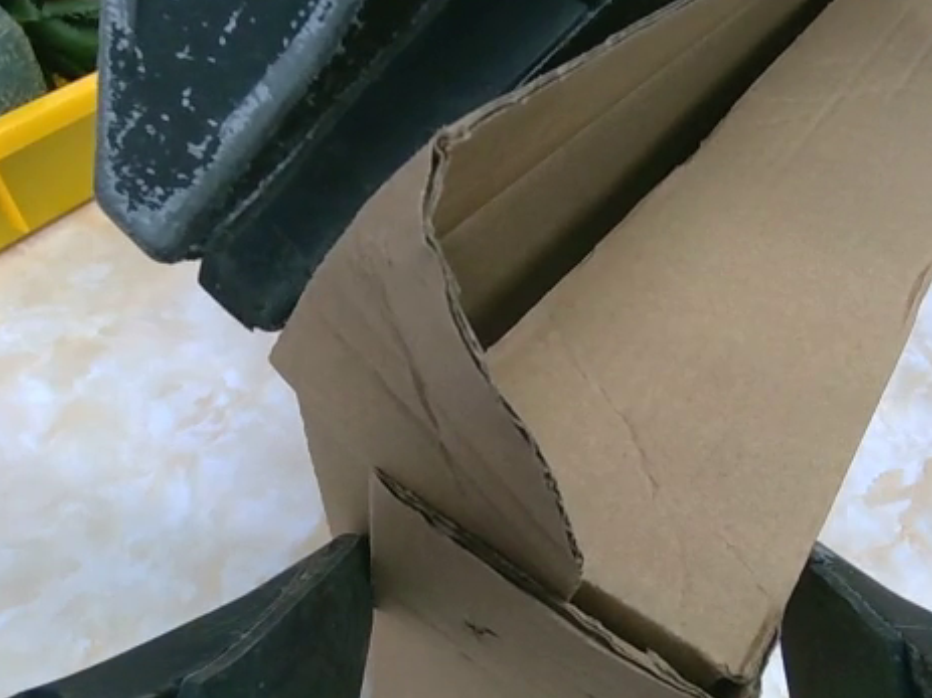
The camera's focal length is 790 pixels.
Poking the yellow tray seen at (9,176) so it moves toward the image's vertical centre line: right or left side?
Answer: Left.
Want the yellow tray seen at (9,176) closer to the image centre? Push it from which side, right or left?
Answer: Left.
